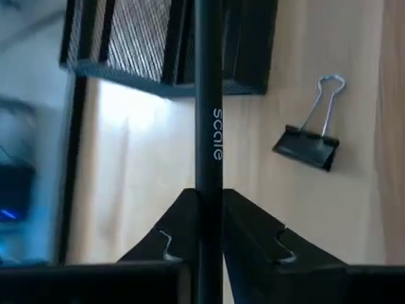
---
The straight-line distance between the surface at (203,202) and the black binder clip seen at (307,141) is 4.8 in.
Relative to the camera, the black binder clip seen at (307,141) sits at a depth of 7.8 in.
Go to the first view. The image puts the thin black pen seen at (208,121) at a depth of 3.7 in.
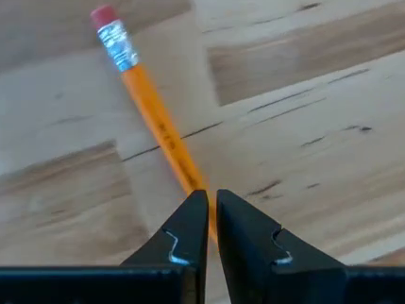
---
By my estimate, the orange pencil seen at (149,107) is 4.2 in from the camera.
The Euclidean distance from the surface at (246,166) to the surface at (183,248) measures 2.6 in.
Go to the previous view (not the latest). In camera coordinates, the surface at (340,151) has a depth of 7.4 in.
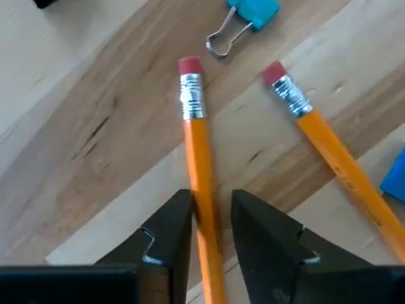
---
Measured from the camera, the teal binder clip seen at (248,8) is 3.8 in away.
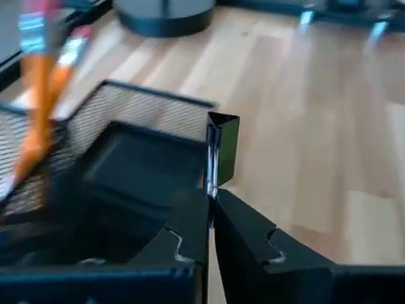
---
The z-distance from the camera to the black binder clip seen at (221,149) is 4.0 in.
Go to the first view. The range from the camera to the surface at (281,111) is 8.5 in.
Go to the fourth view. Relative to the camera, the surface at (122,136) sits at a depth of 11.9 in.
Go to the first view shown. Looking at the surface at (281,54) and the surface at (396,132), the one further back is the surface at (281,54).
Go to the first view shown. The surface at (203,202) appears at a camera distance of 3.8 in.
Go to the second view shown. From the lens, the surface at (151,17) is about 4.1 in away.
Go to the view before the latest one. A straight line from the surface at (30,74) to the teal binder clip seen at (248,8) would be 3.0 in long.
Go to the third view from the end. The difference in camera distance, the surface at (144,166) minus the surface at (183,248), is 2.1 in.
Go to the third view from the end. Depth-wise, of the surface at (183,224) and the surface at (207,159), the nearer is the surface at (183,224).
